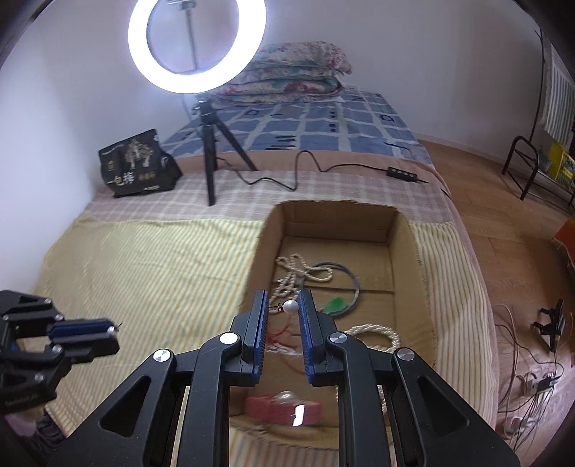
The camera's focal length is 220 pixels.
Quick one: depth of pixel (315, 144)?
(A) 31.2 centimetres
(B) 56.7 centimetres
B
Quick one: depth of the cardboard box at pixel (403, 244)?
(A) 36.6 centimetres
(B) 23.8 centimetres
B
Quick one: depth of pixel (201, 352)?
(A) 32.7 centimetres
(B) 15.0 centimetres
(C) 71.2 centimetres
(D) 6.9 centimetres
D
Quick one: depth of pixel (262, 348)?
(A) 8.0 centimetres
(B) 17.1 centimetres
A
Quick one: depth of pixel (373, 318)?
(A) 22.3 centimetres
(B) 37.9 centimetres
A
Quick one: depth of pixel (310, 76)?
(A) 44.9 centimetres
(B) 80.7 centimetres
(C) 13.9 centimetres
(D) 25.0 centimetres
B
